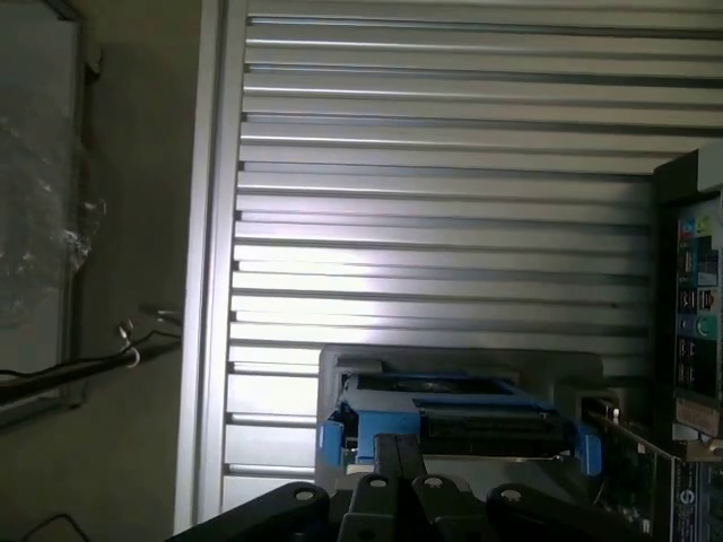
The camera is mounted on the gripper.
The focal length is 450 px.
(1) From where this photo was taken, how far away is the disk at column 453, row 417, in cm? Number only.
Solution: 19.4
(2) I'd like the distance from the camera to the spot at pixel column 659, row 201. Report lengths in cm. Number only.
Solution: 32.7
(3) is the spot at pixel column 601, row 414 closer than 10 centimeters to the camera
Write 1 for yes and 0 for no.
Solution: 0
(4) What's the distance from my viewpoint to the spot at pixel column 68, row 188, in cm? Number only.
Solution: 106.3
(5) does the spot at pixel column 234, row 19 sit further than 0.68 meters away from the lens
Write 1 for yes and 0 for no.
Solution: 0
